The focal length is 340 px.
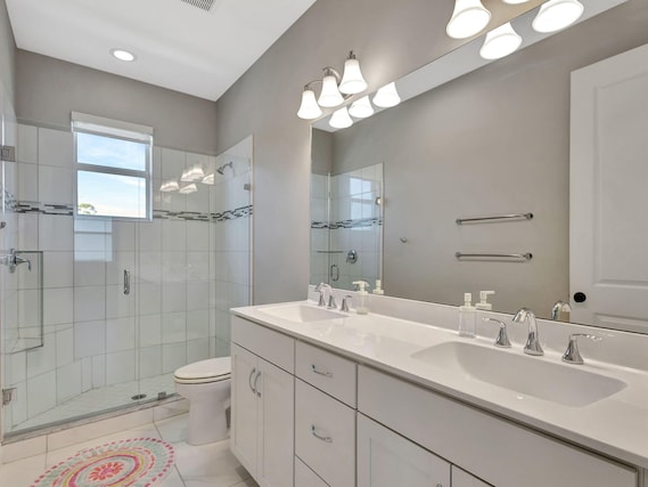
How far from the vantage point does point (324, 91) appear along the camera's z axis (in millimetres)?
1823

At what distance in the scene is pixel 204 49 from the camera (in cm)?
246

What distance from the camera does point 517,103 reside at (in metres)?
1.16

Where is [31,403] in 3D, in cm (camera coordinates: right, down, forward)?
(-197, 107, 231)

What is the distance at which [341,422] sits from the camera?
41.7 inches

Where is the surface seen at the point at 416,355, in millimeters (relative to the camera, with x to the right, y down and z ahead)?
(278, 336, 1027)

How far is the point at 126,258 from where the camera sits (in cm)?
284

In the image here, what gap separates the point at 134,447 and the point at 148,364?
0.94 metres

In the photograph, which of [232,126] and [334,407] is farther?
[232,126]

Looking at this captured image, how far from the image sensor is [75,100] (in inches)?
105

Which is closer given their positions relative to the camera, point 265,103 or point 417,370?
point 417,370

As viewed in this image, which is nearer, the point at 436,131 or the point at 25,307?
the point at 436,131

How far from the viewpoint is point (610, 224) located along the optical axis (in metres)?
0.94

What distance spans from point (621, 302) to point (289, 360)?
1061 millimetres

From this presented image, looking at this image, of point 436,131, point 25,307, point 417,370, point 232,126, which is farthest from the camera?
point 232,126

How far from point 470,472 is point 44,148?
319 cm

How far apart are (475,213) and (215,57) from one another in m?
2.29

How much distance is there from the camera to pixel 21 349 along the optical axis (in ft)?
7.60

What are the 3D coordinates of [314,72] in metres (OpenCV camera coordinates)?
(-0.05, -1.03, 2.05)

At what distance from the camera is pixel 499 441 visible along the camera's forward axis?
2.19 feet

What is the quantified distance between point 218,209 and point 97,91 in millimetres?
1295

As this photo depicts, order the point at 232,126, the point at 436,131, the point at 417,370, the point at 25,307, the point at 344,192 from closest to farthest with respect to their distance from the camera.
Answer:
the point at 417,370
the point at 436,131
the point at 344,192
the point at 25,307
the point at 232,126

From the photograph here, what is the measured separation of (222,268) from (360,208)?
1.76 metres
